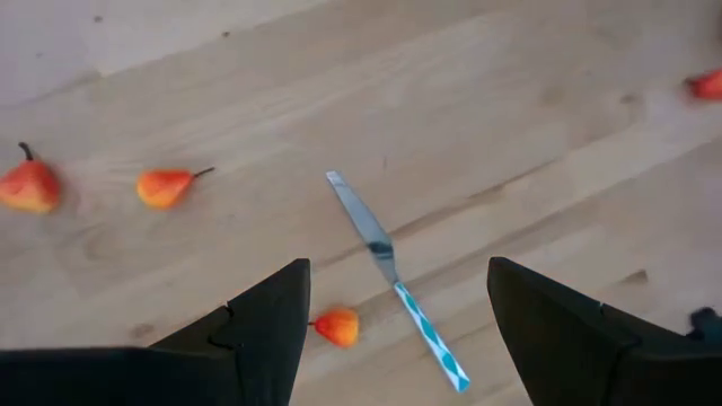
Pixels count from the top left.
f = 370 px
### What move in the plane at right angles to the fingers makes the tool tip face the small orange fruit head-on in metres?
Correction is 0.032 meters to the left and 0.132 meters down.

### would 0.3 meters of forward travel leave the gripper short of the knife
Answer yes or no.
No.

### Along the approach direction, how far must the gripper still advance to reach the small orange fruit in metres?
Something like 0.141 meters.

